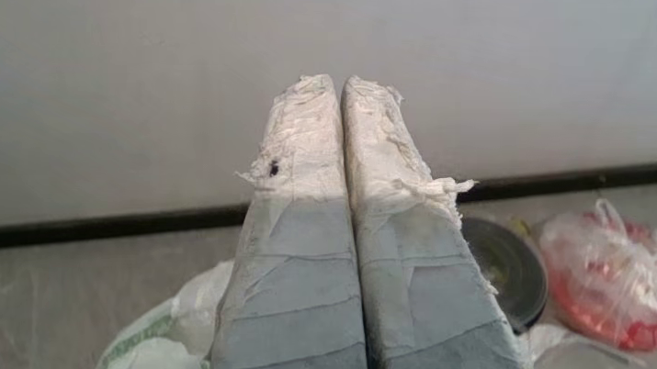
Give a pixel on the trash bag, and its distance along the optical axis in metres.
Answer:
[147,367], 0.579 metres

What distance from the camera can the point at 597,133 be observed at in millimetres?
877

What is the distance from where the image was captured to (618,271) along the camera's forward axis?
30.67 inches

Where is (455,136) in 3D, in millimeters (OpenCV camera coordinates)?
(174, -68, 839)

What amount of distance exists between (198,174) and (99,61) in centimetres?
23.7

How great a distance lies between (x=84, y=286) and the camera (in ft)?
2.775

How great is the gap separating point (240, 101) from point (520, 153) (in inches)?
16.90

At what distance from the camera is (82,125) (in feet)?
2.336

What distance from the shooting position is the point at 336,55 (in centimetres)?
68.3

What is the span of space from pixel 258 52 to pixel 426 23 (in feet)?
0.630

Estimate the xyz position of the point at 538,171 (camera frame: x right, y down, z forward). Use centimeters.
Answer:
(31.9, -2.2, 93.8)

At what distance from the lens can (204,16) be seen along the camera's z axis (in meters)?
0.611

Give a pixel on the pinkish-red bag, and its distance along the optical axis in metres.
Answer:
(625, 285), 0.778 metres

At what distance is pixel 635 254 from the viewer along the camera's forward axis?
786 mm

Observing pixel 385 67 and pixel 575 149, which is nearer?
pixel 385 67

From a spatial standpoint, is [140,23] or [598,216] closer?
[140,23]

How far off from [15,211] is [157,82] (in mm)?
341

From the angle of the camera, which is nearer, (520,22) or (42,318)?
(520,22)

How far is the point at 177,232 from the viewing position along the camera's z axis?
2.971 feet
